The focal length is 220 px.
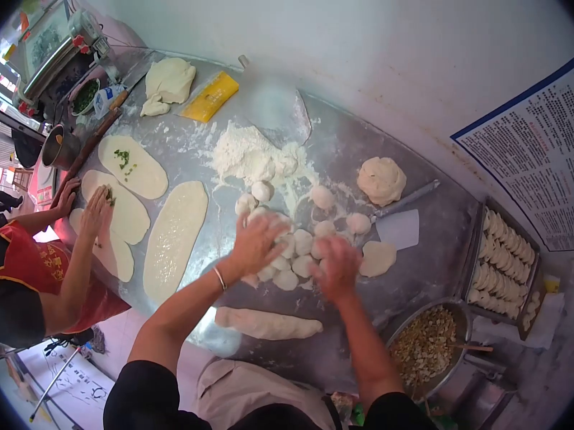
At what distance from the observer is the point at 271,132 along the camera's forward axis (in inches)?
21.50

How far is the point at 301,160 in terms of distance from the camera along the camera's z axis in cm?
55.6

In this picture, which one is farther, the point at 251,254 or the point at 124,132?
the point at 124,132

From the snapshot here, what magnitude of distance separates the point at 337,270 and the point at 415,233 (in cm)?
30.2

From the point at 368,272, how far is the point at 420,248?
0.638 feet

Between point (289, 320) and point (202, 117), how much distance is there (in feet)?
1.851

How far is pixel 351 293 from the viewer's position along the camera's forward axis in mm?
442

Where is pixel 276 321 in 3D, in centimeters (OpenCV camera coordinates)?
(-2.5, 25.4, 48.4)

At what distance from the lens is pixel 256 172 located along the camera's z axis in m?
0.540

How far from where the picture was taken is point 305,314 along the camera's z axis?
526mm

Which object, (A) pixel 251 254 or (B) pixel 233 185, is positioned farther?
(B) pixel 233 185

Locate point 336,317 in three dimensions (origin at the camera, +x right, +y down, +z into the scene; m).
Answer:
(0.128, 0.269, 0.528)

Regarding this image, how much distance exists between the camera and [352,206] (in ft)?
1.844

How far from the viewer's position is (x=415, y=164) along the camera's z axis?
588mm

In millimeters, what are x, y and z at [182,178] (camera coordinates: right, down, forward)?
(-270, -94, 526)

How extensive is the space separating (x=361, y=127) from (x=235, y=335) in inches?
26.36

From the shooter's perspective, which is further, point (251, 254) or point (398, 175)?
point (398, 175)

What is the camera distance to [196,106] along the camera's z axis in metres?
0.522

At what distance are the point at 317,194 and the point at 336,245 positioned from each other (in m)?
0.138

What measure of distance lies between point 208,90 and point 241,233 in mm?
417

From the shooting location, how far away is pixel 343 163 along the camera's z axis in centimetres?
56.6
